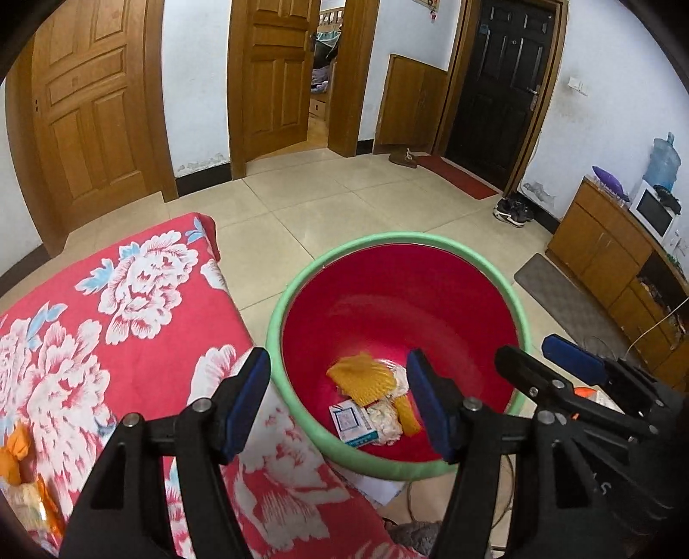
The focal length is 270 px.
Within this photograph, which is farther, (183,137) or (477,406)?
(183,137)

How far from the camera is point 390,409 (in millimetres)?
358

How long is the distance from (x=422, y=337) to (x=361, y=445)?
0.593 ft

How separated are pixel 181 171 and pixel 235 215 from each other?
49.4 cm

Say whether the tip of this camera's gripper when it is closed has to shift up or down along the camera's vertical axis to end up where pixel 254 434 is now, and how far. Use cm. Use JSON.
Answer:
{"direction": "down", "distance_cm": 5.2}

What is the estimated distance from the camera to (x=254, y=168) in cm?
160.2

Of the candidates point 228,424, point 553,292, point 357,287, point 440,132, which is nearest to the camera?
point 228,424

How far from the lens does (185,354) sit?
15.7 cm

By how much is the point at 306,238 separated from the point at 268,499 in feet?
3.565

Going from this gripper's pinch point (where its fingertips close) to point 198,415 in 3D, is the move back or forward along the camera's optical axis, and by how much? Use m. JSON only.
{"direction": "back", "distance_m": 0.064}

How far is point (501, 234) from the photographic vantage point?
1391mm

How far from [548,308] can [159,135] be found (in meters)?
2.163

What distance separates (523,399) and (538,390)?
0.374ft

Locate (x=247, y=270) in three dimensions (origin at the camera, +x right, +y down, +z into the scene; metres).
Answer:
(-0.357, -0.053, 0.972)

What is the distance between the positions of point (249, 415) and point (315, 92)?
352.7cm

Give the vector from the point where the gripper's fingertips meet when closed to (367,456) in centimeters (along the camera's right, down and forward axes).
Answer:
(1.7, 7.5, 1.3)

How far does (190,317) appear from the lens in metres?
0.178

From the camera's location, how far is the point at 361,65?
1345mm

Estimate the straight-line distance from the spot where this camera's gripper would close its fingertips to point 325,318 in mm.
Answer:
199

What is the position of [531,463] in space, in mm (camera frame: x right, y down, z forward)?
(55, 51, 47)

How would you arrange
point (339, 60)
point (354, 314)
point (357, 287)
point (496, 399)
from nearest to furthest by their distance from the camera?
point (496, 399), point (357, 287), point (354, 314), point (339, 60)

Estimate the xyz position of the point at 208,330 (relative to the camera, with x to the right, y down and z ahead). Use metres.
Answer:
(-0.096, 0.033, 0.173)

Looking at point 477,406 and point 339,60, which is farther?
point 339,60

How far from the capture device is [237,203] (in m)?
1.292

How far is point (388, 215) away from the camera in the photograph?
1.343 meters

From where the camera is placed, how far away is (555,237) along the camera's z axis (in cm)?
121.6

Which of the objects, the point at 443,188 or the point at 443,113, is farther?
the point at 443,113
